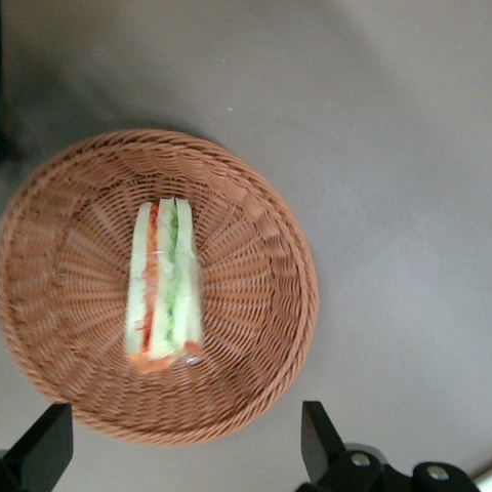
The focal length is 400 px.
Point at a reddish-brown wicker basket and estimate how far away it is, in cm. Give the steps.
Location: (62, 250)
Endpoints: (26, 183), (282, 392)
Span in pixels = sqrt((282 - 26)^2 + (392 - 183)^2) = 330 px
Actual span ≈ 28.8 cm
Distance = focal length * actual span / span in pixels = 400 * 28.8 / 330 = 34.9 cm
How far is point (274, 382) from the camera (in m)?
0.36
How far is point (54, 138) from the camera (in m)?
0.38
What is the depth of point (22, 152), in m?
0.38
